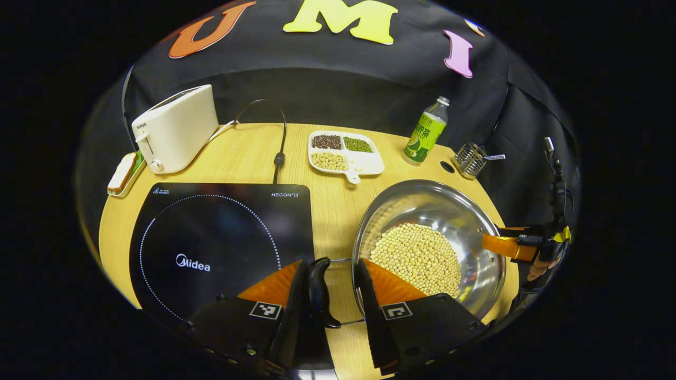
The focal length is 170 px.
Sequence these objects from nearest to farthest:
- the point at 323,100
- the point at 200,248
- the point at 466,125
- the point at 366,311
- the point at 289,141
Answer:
the point at 366,311
the point at 200,248
the point at 289,141
the point at 323,100
the point at 466,125

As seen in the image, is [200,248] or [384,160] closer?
[200,248]

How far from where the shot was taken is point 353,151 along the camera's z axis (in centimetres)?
34.9

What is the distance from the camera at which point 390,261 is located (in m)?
0.19

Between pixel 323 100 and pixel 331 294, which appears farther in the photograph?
pixel 323 100

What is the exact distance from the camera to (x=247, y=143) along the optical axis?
0.32 metres

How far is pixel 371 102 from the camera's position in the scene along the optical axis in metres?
0.48

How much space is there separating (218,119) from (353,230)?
558 millimetres

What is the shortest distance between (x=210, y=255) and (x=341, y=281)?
0.491 feet

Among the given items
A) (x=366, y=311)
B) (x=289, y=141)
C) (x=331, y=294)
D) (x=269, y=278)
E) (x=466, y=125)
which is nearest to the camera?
(x=366, y=311)

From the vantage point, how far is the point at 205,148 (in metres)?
0.29

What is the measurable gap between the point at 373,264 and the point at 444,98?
38.2 cm

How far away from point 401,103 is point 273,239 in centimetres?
58.7

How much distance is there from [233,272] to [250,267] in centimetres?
1.9

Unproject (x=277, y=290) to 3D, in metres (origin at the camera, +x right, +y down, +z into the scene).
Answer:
(-0.038, 0.071, 0.086)

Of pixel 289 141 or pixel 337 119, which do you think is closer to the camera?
pixel 289 141

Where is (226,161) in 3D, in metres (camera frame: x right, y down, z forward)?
(-0.211, -0.067, 0.271)

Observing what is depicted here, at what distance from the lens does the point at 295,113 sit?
47.4 cm

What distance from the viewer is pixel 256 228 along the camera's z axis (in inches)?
6.31

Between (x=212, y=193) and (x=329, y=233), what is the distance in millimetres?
165

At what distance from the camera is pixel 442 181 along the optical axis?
1.184 feet

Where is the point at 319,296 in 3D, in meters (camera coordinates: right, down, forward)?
(-0.013, 0.087, 0.103)

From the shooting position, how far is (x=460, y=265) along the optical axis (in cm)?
19.5
